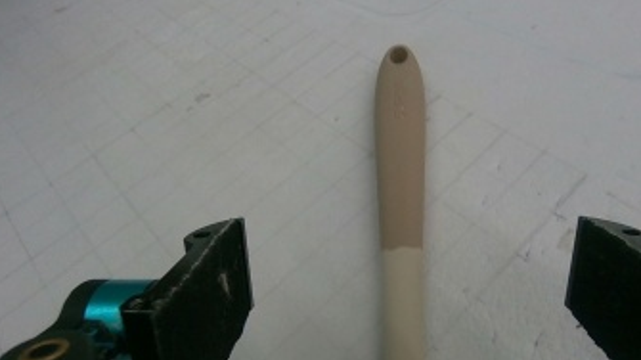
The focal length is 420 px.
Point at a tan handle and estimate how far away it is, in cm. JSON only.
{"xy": [400, 89], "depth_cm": 19.6}
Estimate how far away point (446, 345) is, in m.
0.141
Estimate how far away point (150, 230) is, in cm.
18.7
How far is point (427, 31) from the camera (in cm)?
23.5
